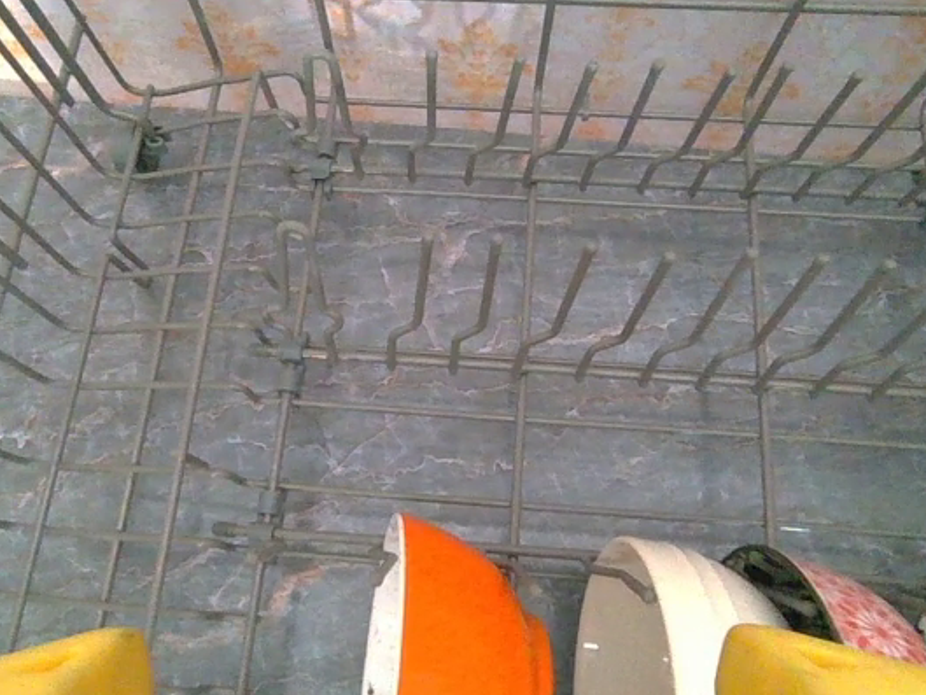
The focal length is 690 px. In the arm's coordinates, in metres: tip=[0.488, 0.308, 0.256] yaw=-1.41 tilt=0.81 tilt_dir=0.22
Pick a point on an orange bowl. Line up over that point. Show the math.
Orange bowl: pixel (455, 687)
Where the gripper would land: (457, 655)
Error right in the image: about 0.000 m
Error up in the image: about -0.008 m
Image right, in the arm's axes = (cos(yaw), sin(yaw)) = (cos(-1.41), sin(-1.41)) = (0.160, -0.987)
Image up, in the arm's axes = (-sin(yaw), cos(yaw)) = (0.987, 0.160)
Move = error right * image right + error up * image up = 0.000 * (0.160, -0.987) + (-0.008) * (0.987, 0.160) = (-0.008, -0.001) m
New position = tip + move = (0.488, 0.308) + (-0.008, -0.001) = (0.480, 0.307) m
Length of the move = sqrt((-0.008)^2 + (-0.001)^2) = 0.008 m
Lined up before the move (within 0.02 m)? 0.008 < 0.02, so yes
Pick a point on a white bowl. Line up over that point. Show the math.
White bowl: pixel (624, 692)
Where the gripper would land: (457, 655)
Error right in the image: about 0.064 m
Error up in the image: about -0.014 m
Image right, in the arm's axes = (cos(yaw), sin(yaw)) = (cos(-1.41), sin(-1.41)) = (0.160, -0.987)
Image up, in the arm's axes = (-sin(yaw), cos(yaw)) = (0.987, 0.160)
Move = error right * image right + error up * image up = 0.064 * (0.160, -0.987) + (-0.014) * (0.987, 0.160) = (-0.004, -0.065) m
New position = tip + move = (0.488, 0.308) + (-0.004, -0.065) = (0.484, 0.243) m
Length of the move = sqrt((-0.004)^2 + (-0.065)^2) = 0.065 m
Lined up before the move (within 0.02 m)? 0.065 >= 0.02, so no
